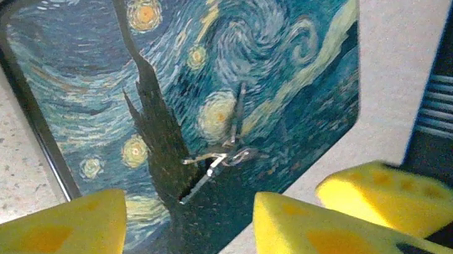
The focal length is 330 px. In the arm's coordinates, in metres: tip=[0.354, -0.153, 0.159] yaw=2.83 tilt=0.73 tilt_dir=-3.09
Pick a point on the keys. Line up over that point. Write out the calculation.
Keys: at (222, 154)
Spot straight below the gripper: (97, 143)
Error right in the image ≈ 0.075 m
Error up in the image ≈ -0.026 m
Image right, in the arm's axes = (cos(yaw), sin(yaw)) = (cos(2.83), sin(2.83)) = (-0.952, 0.307)
Image up, in the arm's axes = (-sin(yaw), cos(yaw)) = (-0.307, -0.952)
Move = error right · image right + error up · image up = 0.075 · (-0.952, 0.307) + (-0.026) · (-0.307, -0.952) = (-0.063, 0.048) m
New position = tip + move = (0.354, -0.153) + (-0.063, 0.048) = (0.291, -0.105) m
Length of the move = √((-0.063)² + 0.048²) = 0.079 m
Lined up to begin with (within 0.02 m)? 0.079 ≥ 0.02, so no
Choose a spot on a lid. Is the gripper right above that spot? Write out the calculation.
Lid: at (84, 55)
Spot straight below the gripper: (97, 143)
Error right in the image ≈ -0.003 m
Error up in the image ≈ 0.038 m
Image right, in the arm's axes = (cos(yaw), sin(yaw)) = (cos(2.83), sin(2.83)) = (-0.952, 0.307)
Image up, in the arm's axes = (-sin(yaw), cos(yaw)) = (-0.307, -0.952)
Move = error right · image right + error up · image up = -0.003 · (-0.952, 0.307) + 0.038 · (-0.307, -0.952) = (-0.009, -0.037) m
New position = tip + move = (0.354, -0.153) + (-0.009, -0.037) = (0.345, -0.190) m
Length of the move = √((-0.009)² + (-0.037)²) = 0.038 m
Lined up (within 0.02 m)? 0.038 ≥ 0.02, so no
